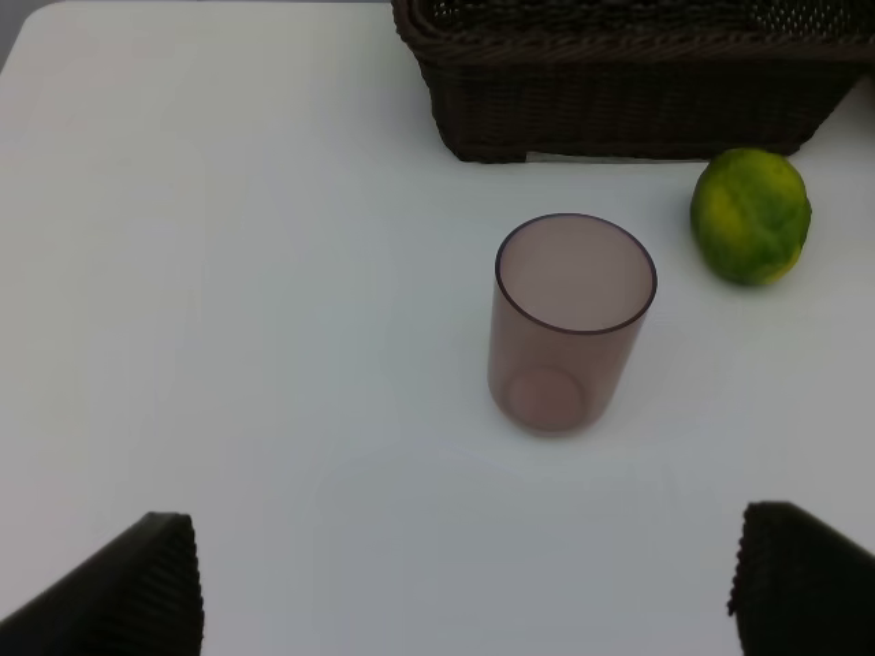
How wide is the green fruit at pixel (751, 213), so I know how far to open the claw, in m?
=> 0.063
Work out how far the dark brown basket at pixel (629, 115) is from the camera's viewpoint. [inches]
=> 19.3
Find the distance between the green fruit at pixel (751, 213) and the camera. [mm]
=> 430
